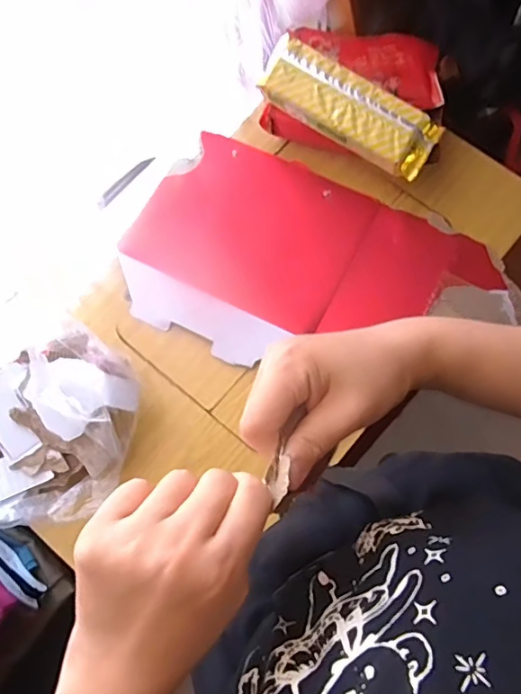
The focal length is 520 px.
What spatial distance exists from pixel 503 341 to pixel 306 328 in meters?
0.456

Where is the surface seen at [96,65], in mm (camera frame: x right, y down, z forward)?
(-212, -364, 706)

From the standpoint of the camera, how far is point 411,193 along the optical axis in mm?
778

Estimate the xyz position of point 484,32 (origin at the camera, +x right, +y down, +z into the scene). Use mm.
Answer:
(299, -417, 720)

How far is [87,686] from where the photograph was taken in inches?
9.23

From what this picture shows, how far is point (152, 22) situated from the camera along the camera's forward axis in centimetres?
71.4

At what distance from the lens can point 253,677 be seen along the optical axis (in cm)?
28.1

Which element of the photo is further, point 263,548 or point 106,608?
point 263,548

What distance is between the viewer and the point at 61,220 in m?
0.756

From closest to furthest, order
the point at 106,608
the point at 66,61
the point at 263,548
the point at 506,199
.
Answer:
the point at 106,608 → the point at 263,548 → the point at 66,61 → the point at 506,199

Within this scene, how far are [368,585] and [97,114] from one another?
2.280 feet

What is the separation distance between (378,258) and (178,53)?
39.8 cm

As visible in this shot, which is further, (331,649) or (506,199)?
(506,199)

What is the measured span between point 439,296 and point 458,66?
1.156 ft

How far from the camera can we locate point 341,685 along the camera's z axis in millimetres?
217

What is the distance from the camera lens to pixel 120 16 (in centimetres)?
69.1

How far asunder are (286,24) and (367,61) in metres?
0.153

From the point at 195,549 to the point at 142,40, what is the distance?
71.4cm

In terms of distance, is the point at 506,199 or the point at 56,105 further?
the point at 506,199

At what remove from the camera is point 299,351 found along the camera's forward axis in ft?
0.933

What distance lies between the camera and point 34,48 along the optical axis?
25.64 inches

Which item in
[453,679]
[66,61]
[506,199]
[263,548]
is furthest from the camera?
[506,199]

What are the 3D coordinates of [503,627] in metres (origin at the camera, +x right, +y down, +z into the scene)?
(0.095, 0.110, 0.195)
